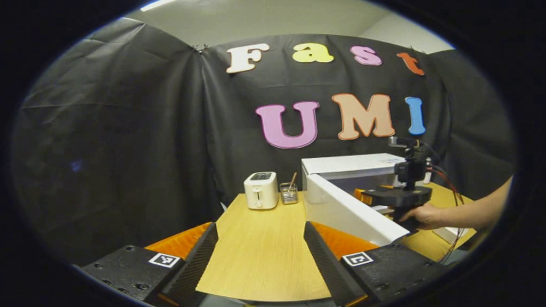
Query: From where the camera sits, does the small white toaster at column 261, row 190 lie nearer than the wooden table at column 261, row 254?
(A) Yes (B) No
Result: B
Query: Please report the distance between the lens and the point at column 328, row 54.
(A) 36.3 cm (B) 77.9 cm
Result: B
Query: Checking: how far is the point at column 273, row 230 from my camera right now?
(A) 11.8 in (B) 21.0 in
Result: B
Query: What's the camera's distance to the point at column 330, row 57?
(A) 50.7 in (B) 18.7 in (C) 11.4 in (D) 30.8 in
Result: D
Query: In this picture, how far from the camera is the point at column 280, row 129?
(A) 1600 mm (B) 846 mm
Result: B
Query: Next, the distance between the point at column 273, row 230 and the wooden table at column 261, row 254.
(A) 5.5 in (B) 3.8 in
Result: A
